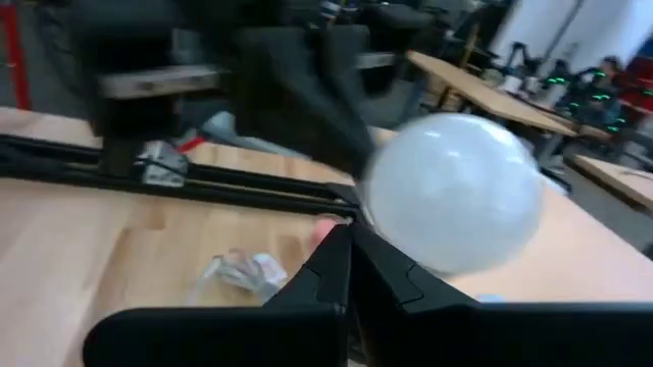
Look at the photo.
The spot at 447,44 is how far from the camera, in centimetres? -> 361.2 centimetres from the camera.
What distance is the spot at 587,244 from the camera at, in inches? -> The camera is 31.1 inches from the spot at 587,244.
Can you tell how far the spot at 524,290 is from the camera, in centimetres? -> 55.4 centimetres or so.
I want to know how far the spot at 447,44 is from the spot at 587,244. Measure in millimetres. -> Roughly 3350 millimetres in a straight line.
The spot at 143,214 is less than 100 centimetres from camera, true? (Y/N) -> Y
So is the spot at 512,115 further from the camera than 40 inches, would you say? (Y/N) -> Y
